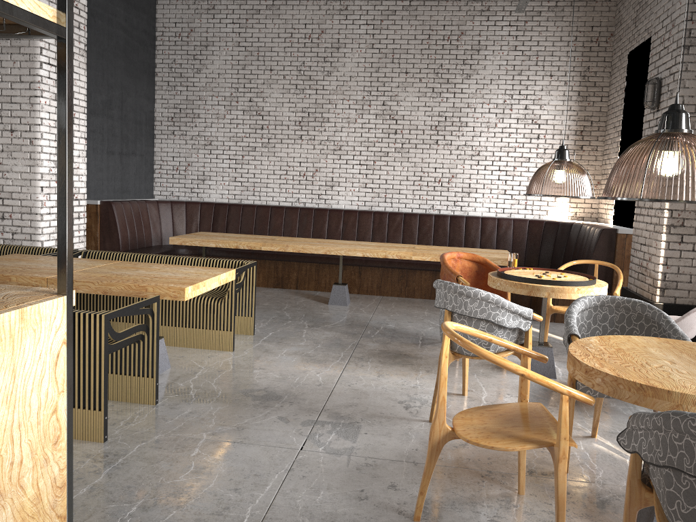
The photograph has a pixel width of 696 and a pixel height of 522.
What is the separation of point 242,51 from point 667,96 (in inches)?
243

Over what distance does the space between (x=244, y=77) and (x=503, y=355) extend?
6909 mm

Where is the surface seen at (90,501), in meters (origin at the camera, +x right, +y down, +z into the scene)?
(-1.17, 1.15, 2.73)

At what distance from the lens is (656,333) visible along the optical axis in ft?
11.2

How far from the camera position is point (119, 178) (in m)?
8.61

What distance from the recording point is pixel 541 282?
181 inches

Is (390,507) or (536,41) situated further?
(536,41)

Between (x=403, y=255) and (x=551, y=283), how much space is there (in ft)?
8.42

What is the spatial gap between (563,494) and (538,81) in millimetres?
7362

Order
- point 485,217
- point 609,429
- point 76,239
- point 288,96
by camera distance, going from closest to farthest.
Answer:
point 609,429, point 76,239, point 485,217, point 288,96

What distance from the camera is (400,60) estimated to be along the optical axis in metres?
8.91

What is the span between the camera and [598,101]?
8565 mm

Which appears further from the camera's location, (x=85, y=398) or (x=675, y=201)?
(x=85, y=398)

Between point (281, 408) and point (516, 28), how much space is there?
6.88 metres

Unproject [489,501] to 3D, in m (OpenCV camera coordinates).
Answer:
(0.68, 1.22, 2.91)

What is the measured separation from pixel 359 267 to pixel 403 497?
547 centimetres

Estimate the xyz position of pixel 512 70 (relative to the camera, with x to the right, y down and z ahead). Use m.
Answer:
(2.38, -2.57, 8.70)

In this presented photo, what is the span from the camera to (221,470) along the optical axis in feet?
10.1

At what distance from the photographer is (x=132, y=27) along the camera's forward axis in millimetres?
8728

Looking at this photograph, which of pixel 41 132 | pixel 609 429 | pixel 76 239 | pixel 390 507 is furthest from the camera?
pixel 76 239

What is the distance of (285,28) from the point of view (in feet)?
29.9

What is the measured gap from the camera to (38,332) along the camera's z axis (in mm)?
2017

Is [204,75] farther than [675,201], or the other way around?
[204,75]
